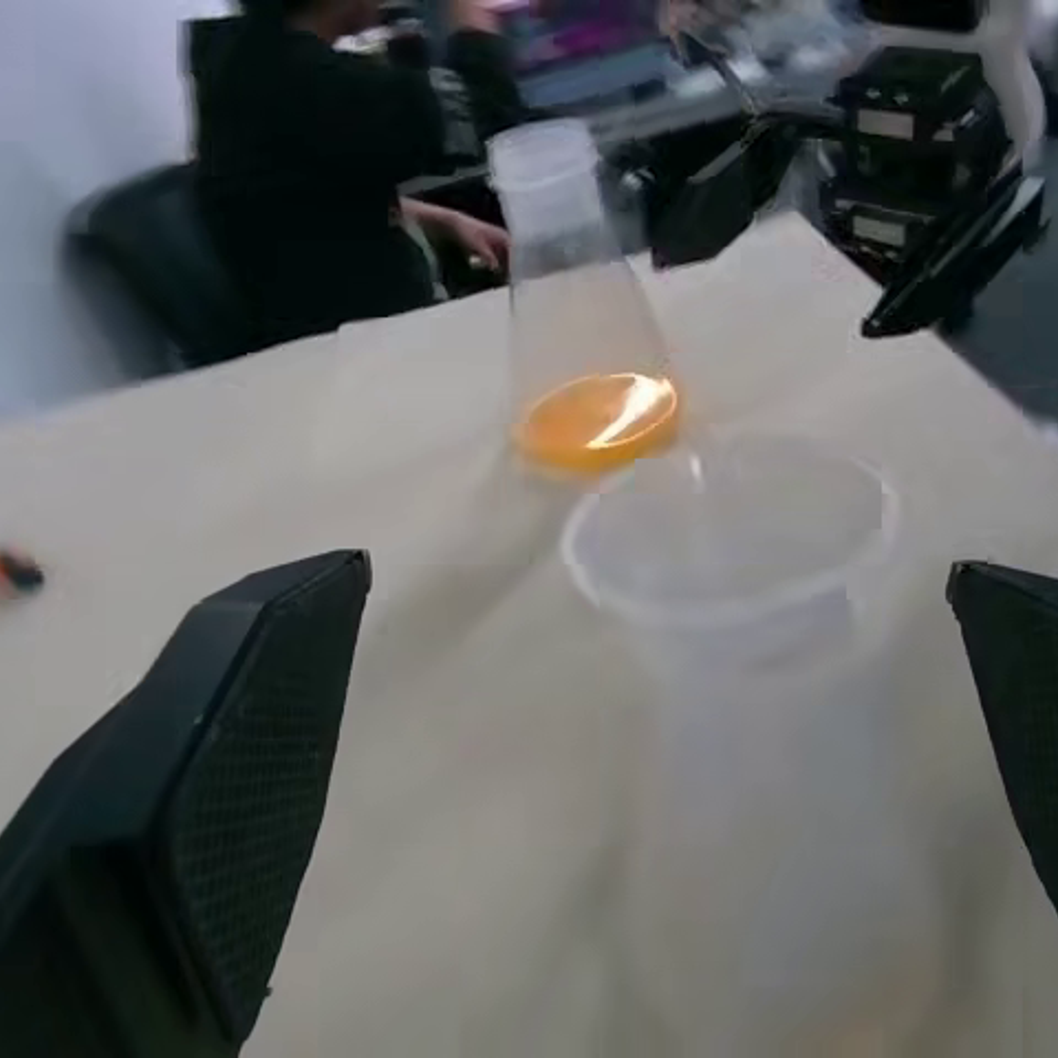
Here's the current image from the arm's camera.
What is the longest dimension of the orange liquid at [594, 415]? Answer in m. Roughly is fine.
Estimated 0.09 m.

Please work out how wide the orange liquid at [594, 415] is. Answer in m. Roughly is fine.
That'd be about 0.05 m.

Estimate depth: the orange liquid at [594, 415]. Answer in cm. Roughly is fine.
The orange liquid at [594, 415] sits about 47 cm away.

